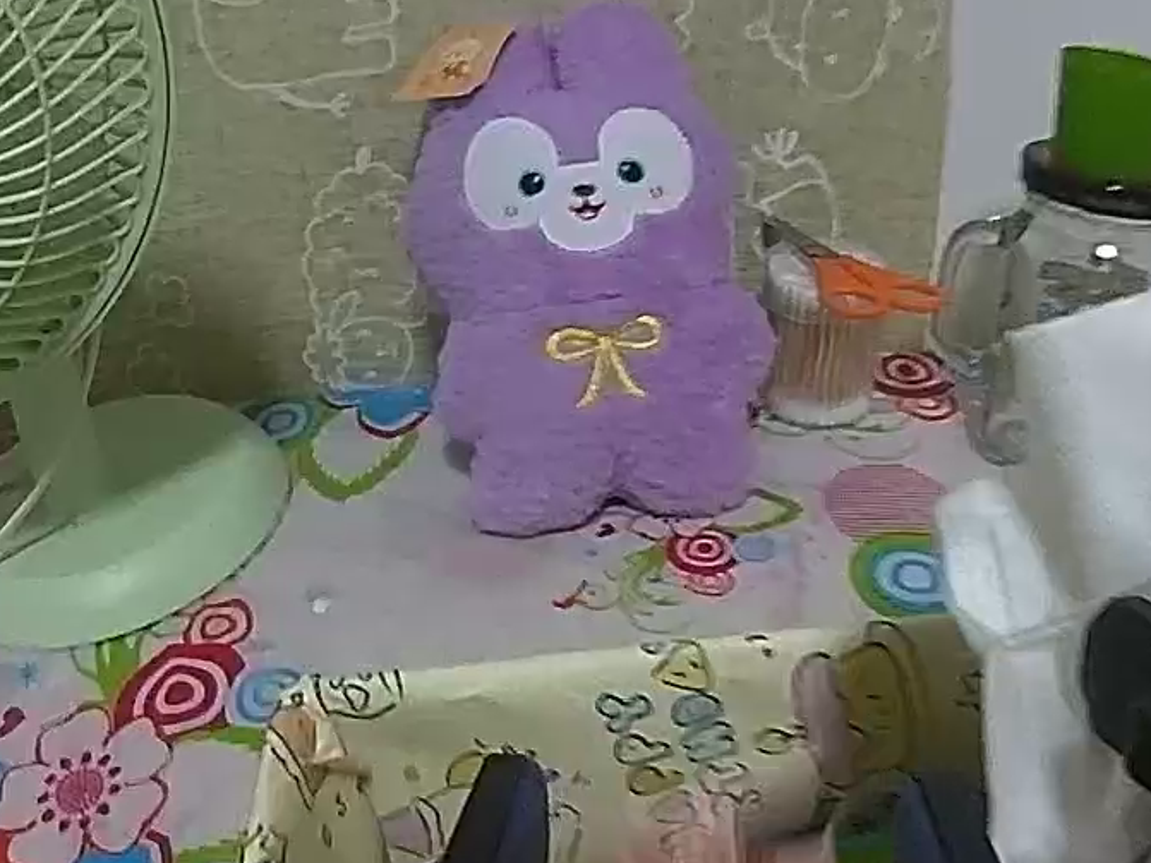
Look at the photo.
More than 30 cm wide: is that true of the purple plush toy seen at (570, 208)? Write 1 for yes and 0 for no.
0

